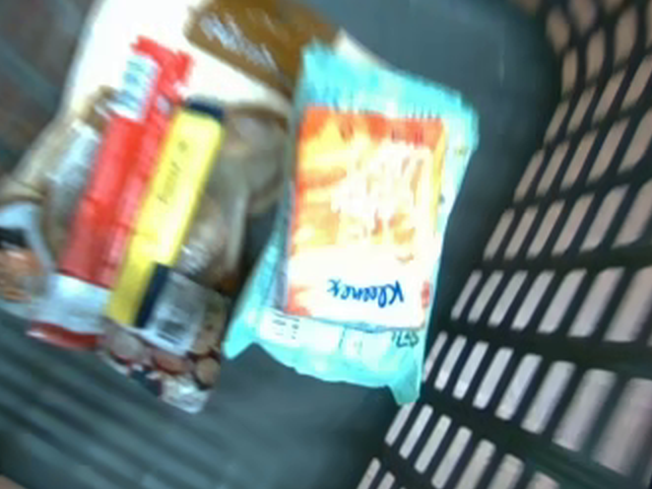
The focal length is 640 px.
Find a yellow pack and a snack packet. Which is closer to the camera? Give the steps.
Yellow pack: pixel (170, 194), depth: about 31.5 cm
Snack packet: pixel (363, 223), depth: about 22.3 cm
Comparison: 22.3 < 31.5
Answer: snack packet
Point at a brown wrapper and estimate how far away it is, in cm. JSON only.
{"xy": [247, 36], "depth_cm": 32.4}
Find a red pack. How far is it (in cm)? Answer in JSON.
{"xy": [117, 164], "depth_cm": 31.6}
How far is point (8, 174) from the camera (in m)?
0.32
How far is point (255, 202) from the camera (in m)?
0.33
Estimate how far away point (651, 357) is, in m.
0.18
